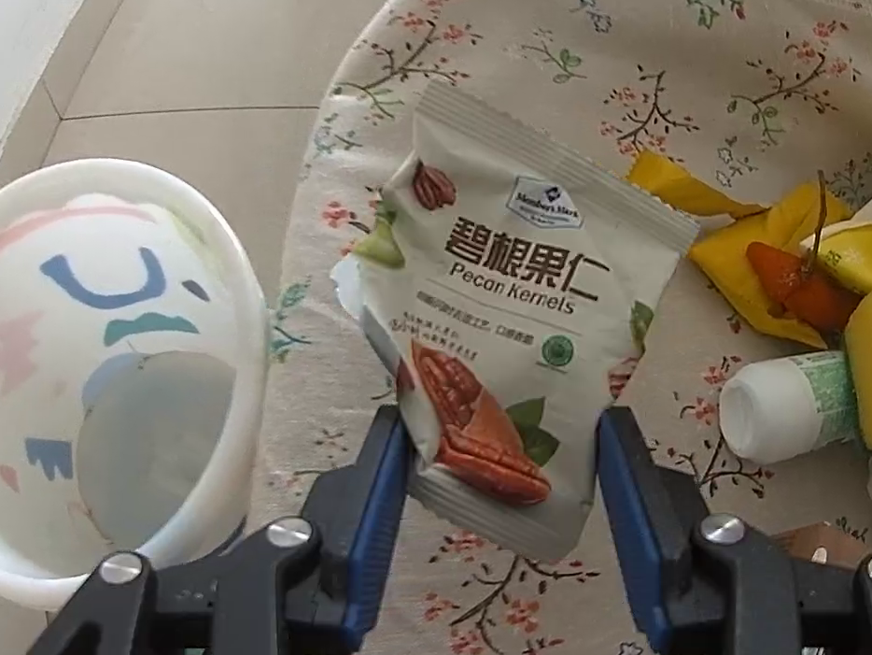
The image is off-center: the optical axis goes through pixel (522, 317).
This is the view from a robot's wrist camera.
**What is the position of the pecan kernel packet expressed in the camera frame? Axes: x right, y down, z forward. Answer in centimeters.**
(0.1, 0.0, 11.8)

**Find the white bottle in the camera frame (x right, y down, z forward) and report its coordinates in centimeters.**
(9.9, 4.5, 18.2)

